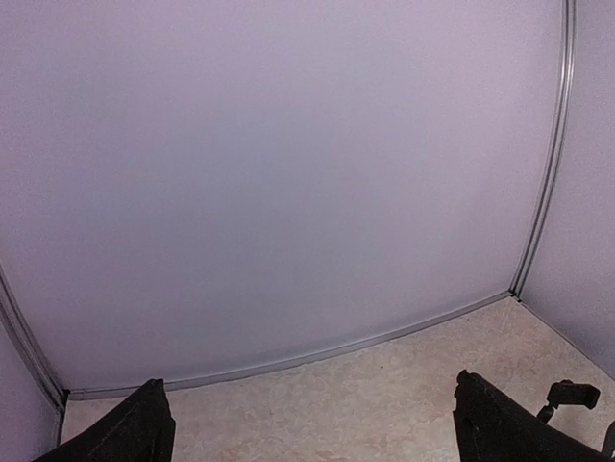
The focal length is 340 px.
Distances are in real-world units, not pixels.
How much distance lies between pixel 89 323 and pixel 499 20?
3.075ft

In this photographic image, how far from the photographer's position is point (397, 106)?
1.681 feet

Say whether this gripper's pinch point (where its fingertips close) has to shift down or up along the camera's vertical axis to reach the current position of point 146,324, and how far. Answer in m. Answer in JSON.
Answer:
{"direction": "down", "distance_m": 0.107}

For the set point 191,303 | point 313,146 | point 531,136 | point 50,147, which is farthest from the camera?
point 531,136

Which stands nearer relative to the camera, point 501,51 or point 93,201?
point 93,201

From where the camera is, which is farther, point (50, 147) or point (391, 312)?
point (391, 312)

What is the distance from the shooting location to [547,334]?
0.68m

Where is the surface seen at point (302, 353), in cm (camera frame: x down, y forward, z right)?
(25.1, 66.9, -1.3)

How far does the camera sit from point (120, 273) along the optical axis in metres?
0.47

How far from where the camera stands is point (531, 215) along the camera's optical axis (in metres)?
0.78

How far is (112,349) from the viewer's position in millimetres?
512

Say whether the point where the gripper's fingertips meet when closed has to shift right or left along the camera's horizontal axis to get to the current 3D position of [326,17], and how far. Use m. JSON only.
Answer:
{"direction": "right", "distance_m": 0.024}

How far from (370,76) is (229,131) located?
22.8 cm

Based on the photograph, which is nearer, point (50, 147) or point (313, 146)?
point (50, 147)

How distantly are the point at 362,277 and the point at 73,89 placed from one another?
57.3 cm

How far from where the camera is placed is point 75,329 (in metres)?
0.47

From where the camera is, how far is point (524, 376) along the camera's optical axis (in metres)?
0.57

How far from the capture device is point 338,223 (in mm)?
567

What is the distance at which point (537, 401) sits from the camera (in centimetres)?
50.6

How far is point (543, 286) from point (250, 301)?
80.3 centimetres

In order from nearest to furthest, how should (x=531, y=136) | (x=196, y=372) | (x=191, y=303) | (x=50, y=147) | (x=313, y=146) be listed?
(x=50, y=147) < (x=313, y=146) < (x=191, y=303) < (x=196, y=372) < (x=531, y=136)

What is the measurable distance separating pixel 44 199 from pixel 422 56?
2.036ft

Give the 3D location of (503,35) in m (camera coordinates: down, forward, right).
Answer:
(-0.391, 0.520, 0.387)

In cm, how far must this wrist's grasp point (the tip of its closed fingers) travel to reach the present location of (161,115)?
41.4

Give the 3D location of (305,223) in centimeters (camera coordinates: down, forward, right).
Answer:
(-1.2, 54.4, -0.5)

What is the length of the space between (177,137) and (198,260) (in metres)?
0.19

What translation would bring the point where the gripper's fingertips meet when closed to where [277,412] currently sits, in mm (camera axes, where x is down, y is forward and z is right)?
(260, 433, -55)
